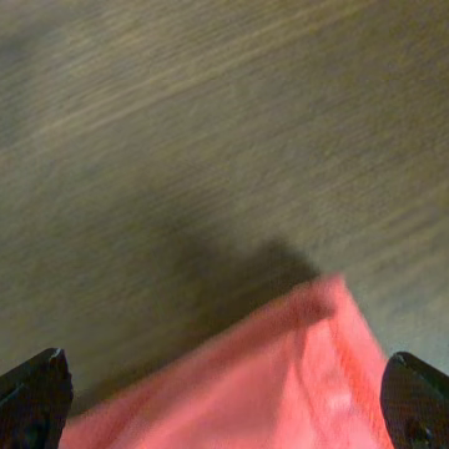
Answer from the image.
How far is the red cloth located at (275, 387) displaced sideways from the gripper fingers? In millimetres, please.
right 16

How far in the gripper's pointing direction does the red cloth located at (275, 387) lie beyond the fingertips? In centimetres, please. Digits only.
2.5

